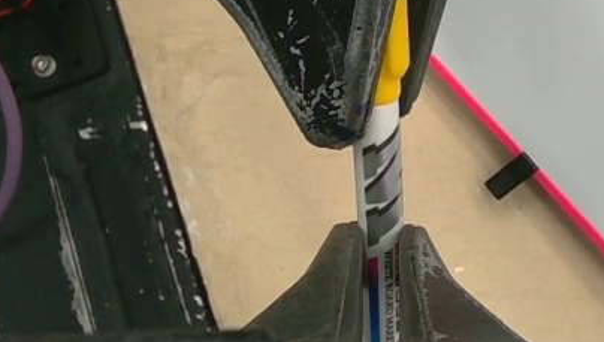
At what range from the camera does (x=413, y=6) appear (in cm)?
12.2

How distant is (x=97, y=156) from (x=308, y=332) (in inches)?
13.46

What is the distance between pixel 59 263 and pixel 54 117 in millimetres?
87

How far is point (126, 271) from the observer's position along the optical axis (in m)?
0.390

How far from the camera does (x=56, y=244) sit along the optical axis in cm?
39.6

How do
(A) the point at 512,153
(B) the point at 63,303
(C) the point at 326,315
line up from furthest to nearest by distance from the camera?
(B) the point at 63,303 > (A) the point at 512,153 > (C) the point at 326,315

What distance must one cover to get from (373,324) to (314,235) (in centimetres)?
24.5

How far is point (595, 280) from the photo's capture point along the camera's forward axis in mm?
353

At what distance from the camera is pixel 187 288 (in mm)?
384

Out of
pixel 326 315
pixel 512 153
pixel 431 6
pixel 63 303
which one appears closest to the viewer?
pixel 326 315

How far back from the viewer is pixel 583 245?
0.357 meters

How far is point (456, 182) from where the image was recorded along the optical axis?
37.5cm

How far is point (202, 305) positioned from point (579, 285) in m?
0.214

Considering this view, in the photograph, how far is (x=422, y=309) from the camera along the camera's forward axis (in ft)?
0.307

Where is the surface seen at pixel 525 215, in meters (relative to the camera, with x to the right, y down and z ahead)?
(0.130, 0.026, 0.366)

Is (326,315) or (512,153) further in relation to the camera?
(512,153)

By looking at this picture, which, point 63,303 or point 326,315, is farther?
point 63,303

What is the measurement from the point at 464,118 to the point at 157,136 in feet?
0.607

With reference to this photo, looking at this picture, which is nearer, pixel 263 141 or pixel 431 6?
pixel 431 6

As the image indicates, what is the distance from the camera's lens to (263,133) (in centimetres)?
39.7

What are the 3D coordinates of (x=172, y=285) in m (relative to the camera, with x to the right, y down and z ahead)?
(-0.071, 0.065, 0.386)

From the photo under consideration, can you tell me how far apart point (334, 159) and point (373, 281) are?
25.4cm

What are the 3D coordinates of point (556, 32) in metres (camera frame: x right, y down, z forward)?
(0.134, -0.073, 0.323)
